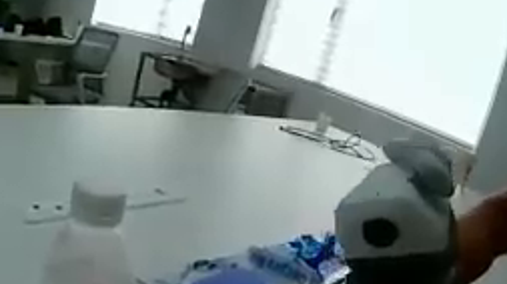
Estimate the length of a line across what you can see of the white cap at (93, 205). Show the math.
True size ~ 3.0 cm
Edges: (71, 200), (122, 213)
Size in the image = sqrt((122 - 71)**2 + (213 - 200)**2) = 53 px
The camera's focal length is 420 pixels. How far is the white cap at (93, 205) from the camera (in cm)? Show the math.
Distance = focal length * true size / size in the image = 420 * 3.0 / 53 = 23.8 cm
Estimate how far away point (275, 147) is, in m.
1.323
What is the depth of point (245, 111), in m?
2.695
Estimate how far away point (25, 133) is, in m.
0.824
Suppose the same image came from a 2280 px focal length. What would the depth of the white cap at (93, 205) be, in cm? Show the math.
Distance = focal length * true size / size in the image = 2280 * 3.0 / 53 = 129.1 cm
